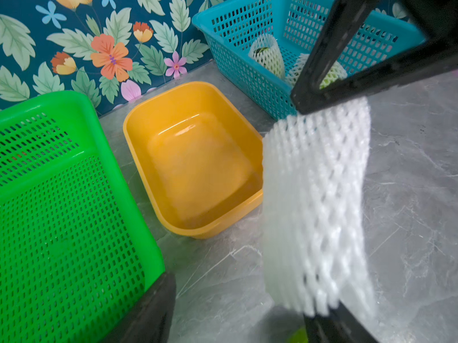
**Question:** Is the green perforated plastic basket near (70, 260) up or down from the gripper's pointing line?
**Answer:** down

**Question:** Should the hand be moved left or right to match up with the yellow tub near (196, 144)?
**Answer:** left

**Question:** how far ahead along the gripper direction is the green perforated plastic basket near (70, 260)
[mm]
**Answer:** 119

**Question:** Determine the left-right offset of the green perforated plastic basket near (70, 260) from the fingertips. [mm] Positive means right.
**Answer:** -232

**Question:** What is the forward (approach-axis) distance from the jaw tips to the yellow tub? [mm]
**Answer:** 273

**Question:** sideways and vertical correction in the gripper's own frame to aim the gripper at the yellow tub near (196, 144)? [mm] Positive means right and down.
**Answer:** [-82, 28]

